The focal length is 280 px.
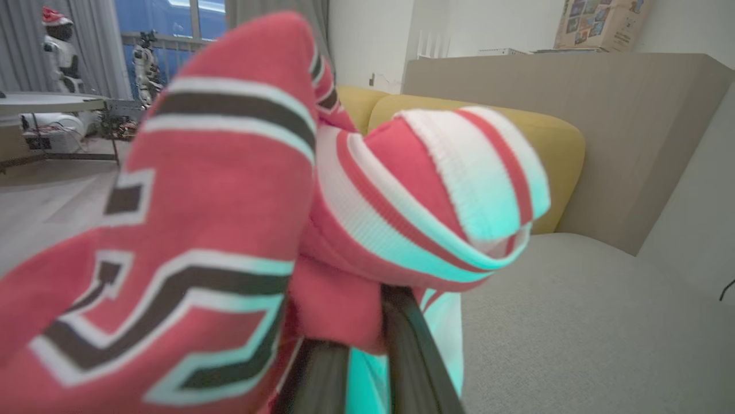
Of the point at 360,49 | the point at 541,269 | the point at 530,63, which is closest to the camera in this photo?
the point at 541,269

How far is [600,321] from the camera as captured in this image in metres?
0.489

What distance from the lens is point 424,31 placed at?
184.0cm

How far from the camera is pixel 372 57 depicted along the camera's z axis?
2.267 m

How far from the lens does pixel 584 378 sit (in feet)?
1.238

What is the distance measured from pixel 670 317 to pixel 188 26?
13.501 ft

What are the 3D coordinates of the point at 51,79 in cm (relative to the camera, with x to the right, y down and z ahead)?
(-261.5, -107.6, 224.2)

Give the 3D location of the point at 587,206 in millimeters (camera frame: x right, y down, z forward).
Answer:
(677, -8, 864)

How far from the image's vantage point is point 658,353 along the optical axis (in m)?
0.435

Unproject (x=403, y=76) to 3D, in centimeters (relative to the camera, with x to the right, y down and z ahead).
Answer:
(24.7, -87.0, 188.0)

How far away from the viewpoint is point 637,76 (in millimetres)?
741

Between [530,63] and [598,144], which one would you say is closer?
[598,144]

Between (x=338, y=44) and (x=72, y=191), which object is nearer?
(x=72, y=191)

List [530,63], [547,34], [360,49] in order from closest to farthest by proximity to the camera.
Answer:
[530,63] → [547,34] → [360,49]

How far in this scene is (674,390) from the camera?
374mm

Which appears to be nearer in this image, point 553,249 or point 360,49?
point 553,249

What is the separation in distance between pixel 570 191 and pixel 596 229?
0.134 metres

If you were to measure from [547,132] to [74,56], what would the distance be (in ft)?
11.693

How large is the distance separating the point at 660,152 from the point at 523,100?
470 mm

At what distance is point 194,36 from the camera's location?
3.044 meters

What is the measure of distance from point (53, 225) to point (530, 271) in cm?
183.9

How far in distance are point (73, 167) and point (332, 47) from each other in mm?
2496

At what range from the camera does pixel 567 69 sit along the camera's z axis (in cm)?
91.3
